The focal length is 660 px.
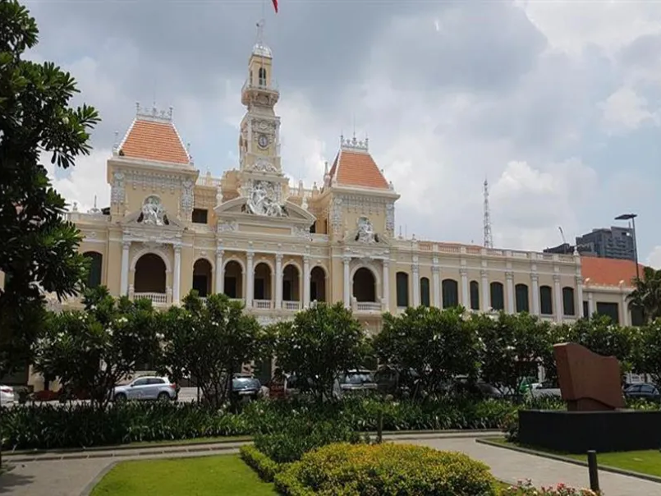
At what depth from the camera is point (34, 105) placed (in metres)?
11.1

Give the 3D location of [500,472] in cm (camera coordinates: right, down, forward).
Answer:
(333, 441, 1295)

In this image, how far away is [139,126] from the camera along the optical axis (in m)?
40.7

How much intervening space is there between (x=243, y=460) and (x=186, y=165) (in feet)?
93.7

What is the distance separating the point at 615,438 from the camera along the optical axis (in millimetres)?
15378

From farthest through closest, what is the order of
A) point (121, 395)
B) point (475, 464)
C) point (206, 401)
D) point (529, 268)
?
point (529, 268)
point (121, 395)
point (206, 401)
point (475, 464)

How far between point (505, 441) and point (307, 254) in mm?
25628

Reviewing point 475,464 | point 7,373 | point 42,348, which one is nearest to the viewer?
point 475,464

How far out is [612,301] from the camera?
5127 cm

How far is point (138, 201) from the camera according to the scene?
125 ft

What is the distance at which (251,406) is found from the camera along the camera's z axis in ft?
66.3

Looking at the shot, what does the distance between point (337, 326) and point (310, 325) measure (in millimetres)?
866

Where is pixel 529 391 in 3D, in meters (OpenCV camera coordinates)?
(8.78, 6.34, 29.19)

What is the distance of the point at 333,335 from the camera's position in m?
20.7

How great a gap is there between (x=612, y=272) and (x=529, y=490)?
163 feet

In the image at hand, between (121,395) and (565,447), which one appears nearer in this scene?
(565,447)

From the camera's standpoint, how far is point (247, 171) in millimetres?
41009

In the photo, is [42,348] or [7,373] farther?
[42,348]

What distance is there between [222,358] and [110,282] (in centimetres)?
1866

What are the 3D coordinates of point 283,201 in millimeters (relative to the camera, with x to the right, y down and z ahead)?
(-2991, -2960, 41720)

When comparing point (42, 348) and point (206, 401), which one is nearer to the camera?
point (42, 348)

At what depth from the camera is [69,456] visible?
14.9m

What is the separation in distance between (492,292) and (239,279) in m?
18.1
